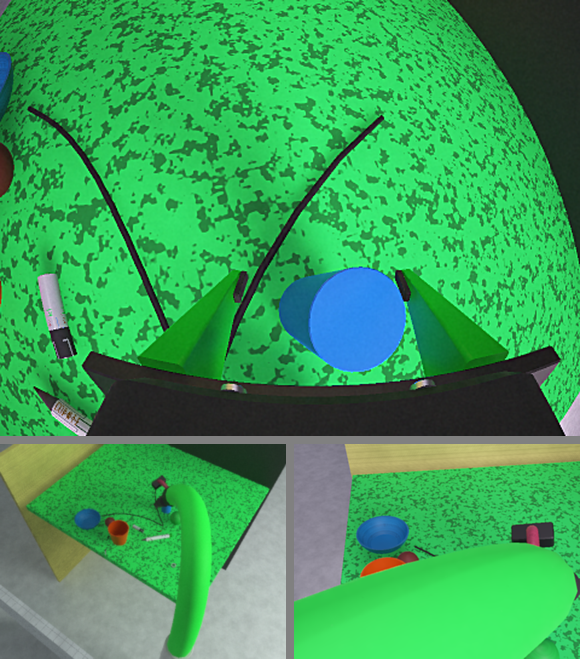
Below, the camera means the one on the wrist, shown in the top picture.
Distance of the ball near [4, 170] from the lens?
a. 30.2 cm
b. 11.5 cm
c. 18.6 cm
b
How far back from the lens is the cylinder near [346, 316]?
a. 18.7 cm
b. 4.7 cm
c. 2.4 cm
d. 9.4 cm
d
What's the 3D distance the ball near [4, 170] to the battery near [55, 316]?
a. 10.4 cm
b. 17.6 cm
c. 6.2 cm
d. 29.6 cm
a
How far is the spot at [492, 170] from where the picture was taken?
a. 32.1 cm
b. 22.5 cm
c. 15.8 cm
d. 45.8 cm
b
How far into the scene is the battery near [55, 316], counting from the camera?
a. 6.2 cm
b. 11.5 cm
b
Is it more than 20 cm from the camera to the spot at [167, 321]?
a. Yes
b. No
b
